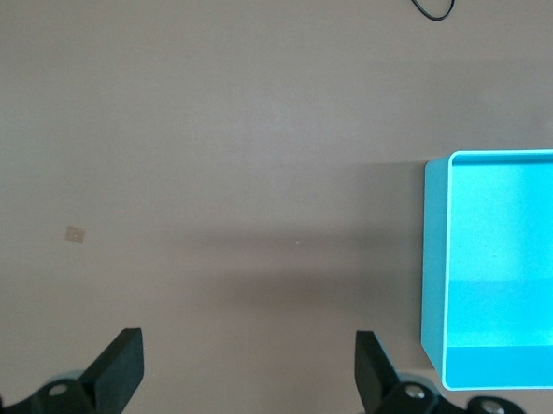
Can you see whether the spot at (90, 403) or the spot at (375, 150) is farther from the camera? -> The spot at (375, 150)
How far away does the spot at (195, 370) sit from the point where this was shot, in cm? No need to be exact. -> 59 centimeters
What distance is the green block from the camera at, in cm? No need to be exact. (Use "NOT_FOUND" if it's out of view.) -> NOT_FOUND
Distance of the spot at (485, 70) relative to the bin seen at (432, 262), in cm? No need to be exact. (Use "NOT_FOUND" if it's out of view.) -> 30 centimeters
